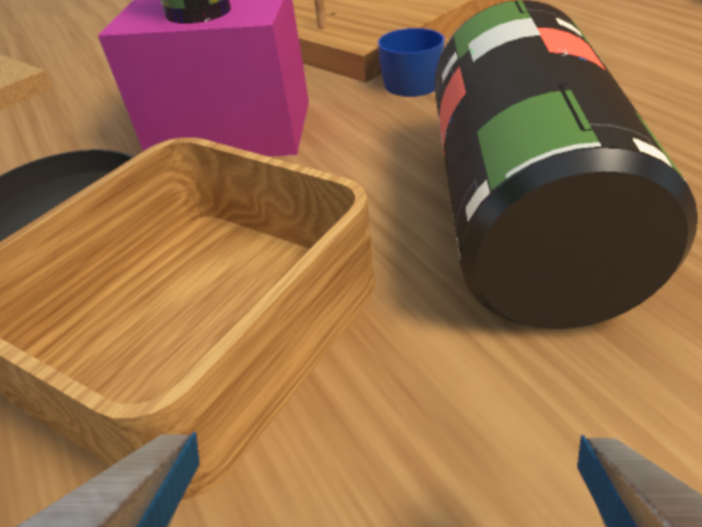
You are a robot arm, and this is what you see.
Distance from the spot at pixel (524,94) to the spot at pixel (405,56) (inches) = 5.8
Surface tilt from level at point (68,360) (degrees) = 0
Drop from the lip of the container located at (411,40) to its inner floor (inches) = 0.8
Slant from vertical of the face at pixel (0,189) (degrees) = 10
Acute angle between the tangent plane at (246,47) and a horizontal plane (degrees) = 90
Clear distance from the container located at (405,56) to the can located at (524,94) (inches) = 2.2
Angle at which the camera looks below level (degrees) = 41
